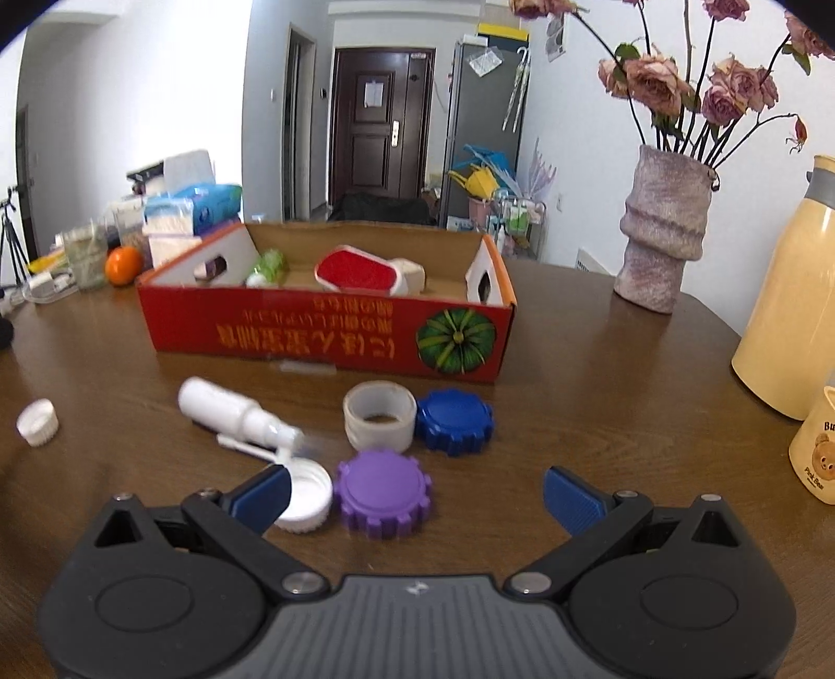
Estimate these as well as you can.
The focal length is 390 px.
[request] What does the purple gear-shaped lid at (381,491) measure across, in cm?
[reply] ~5.1 centimetres
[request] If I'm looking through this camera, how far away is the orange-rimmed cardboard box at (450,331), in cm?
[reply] ~28.4 centimetres
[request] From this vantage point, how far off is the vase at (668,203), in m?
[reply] ~0.410 metres
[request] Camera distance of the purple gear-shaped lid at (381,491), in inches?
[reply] ~7.7 inches
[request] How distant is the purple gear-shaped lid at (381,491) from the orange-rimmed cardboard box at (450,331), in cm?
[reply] ~13.5 centimetres
